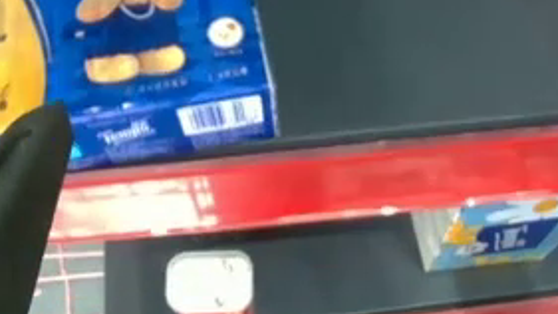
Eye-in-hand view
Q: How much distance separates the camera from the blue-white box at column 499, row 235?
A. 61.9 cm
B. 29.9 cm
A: A
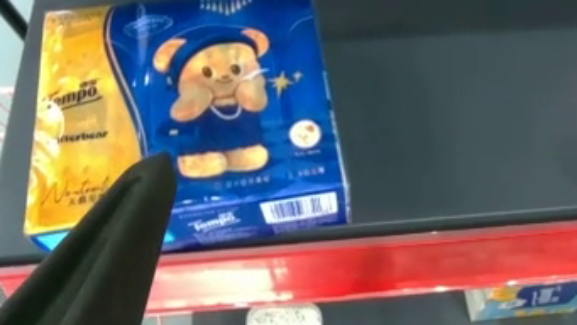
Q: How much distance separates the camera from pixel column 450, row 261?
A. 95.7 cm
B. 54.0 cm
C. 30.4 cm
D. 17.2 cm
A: C
